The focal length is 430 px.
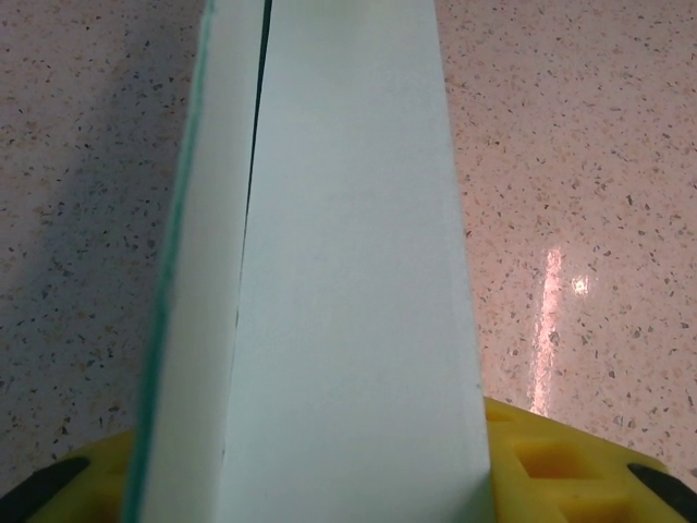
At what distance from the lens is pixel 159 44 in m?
0.219

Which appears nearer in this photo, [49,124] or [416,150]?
[416,150]

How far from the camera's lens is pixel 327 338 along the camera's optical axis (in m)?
0.066

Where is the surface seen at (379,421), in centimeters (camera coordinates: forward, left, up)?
(6.2, -0.5, -2.3)

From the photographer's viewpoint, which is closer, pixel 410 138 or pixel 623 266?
pixel 410 138

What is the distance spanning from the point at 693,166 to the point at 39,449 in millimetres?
328

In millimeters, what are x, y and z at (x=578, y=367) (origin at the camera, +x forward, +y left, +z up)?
(184, -101, -47)

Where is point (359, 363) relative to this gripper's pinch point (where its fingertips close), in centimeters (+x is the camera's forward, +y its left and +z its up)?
(-2.8, 0.0, 1.9)

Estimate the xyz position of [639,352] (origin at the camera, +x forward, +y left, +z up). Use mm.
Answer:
(188, -130, -41)

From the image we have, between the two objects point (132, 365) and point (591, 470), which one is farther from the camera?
point (132, 365)

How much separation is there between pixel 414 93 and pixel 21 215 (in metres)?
0.187

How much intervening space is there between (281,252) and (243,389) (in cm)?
2.3

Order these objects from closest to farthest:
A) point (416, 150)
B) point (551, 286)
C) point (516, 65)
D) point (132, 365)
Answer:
1. point (416, 150)
2. point (132, 365)
3. point (551, 286)
4. point (516, 65)

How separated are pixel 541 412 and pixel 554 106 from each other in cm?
15.7

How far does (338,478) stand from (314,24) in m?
0.091

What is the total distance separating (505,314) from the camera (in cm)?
18.9

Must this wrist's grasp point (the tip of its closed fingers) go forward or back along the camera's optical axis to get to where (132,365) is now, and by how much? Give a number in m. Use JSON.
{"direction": "forward", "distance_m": 0.077}

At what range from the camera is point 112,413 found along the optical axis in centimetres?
16.4

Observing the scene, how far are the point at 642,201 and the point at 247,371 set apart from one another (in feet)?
0.740

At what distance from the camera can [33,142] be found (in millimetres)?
197

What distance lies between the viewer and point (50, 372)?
0.548 ft

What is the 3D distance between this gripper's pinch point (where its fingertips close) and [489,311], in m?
0.114

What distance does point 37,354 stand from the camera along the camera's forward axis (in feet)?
0.554

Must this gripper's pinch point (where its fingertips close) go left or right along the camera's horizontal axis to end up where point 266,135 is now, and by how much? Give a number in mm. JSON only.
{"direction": "left", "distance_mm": 17}

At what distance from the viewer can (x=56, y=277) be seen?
179 mm

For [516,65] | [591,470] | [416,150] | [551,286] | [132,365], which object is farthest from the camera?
[516,65]

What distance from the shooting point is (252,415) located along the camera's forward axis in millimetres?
61
